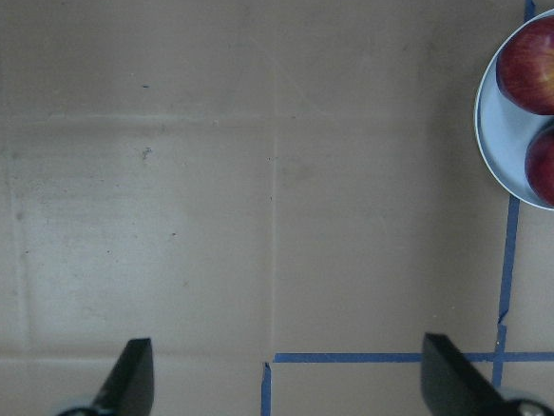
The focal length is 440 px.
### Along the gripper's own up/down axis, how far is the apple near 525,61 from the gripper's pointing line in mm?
137 millimetres up.

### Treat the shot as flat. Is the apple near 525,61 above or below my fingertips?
Above.

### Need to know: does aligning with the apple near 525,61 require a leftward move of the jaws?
No.

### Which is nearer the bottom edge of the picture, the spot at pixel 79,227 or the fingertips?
The fingertips.

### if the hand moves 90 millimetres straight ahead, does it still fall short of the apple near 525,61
Yes.

